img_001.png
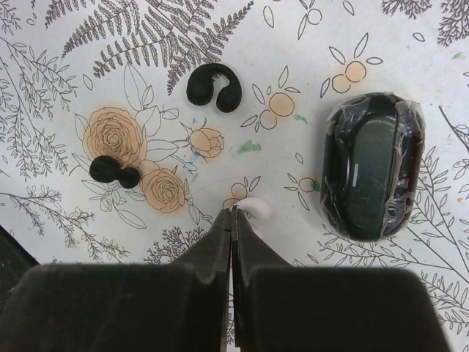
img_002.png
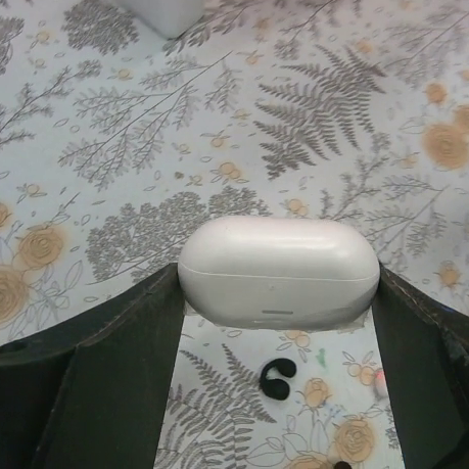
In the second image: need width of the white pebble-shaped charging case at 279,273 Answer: About 3.6 cm
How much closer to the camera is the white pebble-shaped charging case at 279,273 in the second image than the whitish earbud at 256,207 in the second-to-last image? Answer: 3.2 cm
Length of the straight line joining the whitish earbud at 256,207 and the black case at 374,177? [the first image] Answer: About 6.1 cm
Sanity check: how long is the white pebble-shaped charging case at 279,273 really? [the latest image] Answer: About 6.5 cm
